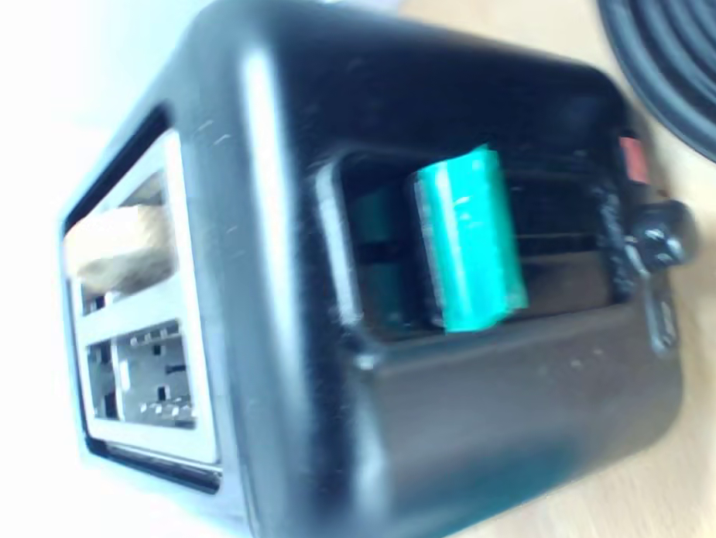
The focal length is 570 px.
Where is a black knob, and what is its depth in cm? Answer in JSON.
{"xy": [664, 229], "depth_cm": 28.4}
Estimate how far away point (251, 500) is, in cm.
19.7
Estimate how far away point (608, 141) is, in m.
0.295
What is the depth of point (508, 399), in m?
0.213
